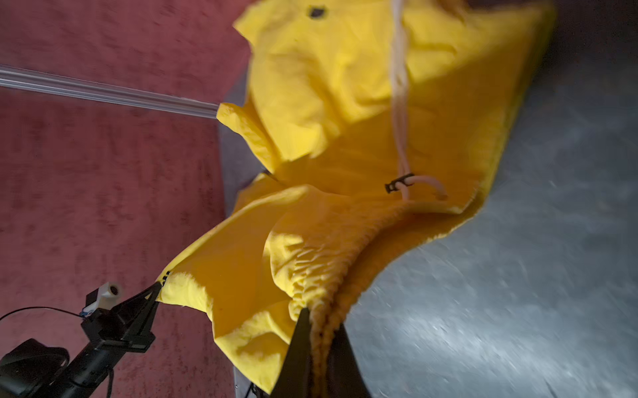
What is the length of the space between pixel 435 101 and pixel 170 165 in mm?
757

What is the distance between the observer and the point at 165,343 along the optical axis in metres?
0.640

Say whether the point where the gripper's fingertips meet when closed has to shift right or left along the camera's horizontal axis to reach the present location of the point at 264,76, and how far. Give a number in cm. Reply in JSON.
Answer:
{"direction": "left", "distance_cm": 7.5}

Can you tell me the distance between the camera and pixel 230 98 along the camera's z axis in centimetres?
68.0

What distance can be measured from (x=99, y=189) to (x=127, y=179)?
6.3 centimetres

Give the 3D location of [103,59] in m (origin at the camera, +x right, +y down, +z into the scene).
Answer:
(-0.497, -0.297, 0.522)

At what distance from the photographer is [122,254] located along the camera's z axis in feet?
1.990

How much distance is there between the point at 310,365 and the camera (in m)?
0.067

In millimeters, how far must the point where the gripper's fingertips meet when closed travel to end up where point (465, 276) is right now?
180

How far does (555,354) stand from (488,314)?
41 mm

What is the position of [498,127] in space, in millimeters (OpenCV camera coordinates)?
(138, -47, 168)

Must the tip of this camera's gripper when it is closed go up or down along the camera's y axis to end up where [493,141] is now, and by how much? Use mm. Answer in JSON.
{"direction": "up", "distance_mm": 88}

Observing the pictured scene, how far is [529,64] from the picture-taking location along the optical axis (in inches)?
6.28

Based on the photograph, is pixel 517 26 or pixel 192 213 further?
pixel 192 213

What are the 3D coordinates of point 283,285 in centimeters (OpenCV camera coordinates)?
(-1.7, 4.6, 12.1)

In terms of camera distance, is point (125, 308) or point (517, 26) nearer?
point (517, 26)

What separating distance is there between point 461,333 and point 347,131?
22.4 cm

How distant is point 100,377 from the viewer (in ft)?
1.178

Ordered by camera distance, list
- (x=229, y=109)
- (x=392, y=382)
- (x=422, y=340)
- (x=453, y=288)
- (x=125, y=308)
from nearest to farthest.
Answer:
(x=453, y=288) < (x=422, y=340) < (x=392, y=382) < (x=229, y=109) < (x=125, y=308)

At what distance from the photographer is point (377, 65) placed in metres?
0.230

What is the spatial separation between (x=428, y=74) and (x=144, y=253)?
77.8cm

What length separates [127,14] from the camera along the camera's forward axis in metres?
0.419

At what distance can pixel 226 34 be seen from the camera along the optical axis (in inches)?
19.58

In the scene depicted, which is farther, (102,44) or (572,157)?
(102,44)

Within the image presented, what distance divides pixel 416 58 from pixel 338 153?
0.114 meters

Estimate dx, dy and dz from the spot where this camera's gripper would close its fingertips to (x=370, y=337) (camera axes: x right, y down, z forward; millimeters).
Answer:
(73, 127, 200)

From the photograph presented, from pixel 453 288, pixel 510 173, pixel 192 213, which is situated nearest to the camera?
pixel 510 173
